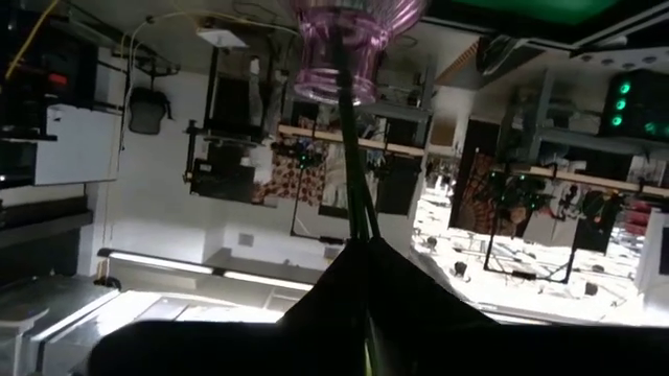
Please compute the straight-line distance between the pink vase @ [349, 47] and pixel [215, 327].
0.3 feet
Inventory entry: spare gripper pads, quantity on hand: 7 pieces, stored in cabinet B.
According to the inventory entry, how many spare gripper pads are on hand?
7 pieces
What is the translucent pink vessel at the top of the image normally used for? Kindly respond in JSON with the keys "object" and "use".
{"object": "vase", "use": "holding flowers or stems"}
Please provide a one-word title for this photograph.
Workshop
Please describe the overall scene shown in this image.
The image appears upside down and shows an indoor workspace with pale walls, bright light strips, and assorted equipment and hanging items in the background. In the foreground, dark gripper fingers hold a thin green stem that extends to a translucent pink vessel.
